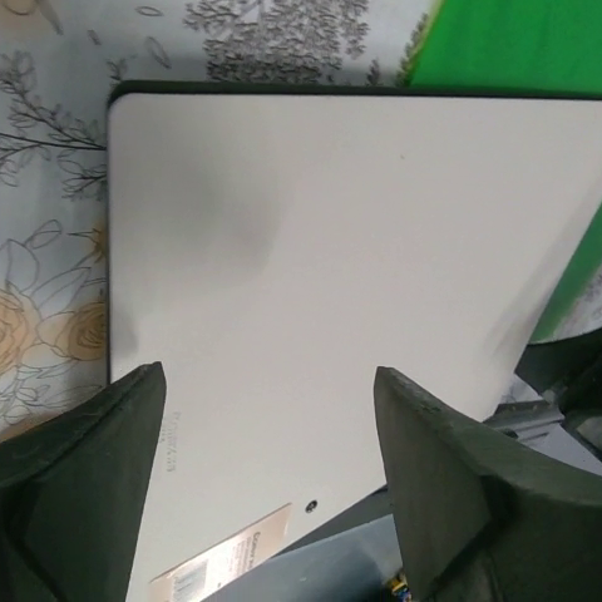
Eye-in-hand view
Input: Does the TCP fall short of the green sheet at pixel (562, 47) after 70 mm along its heading?
Options: No | Yes
Output: Yes
Input: pointing line of jaws within 50 mm of the green sheet
Options: No | Yes
Output: No
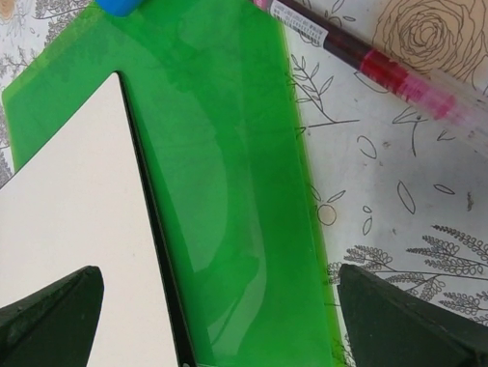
Input: Does the TCP fall short of the green sheet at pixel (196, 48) after 80 mm along its heading?
Options: No | Yes
Output: Yes
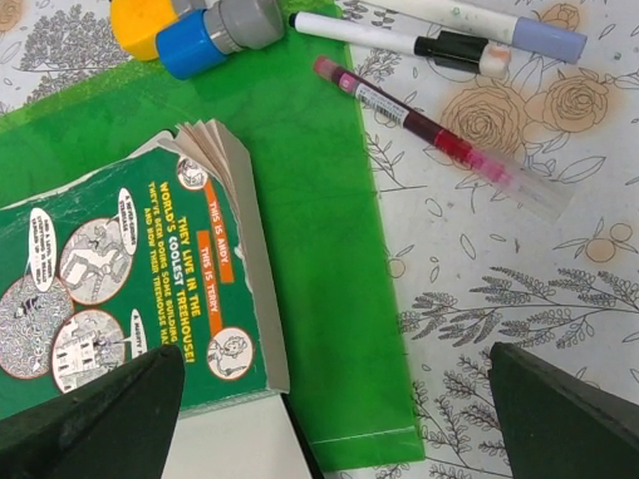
Input: Does the TCP fall short of the book at pixel (116, 266) after 200 mm along its heading?
Options: Yes | No
Output: No
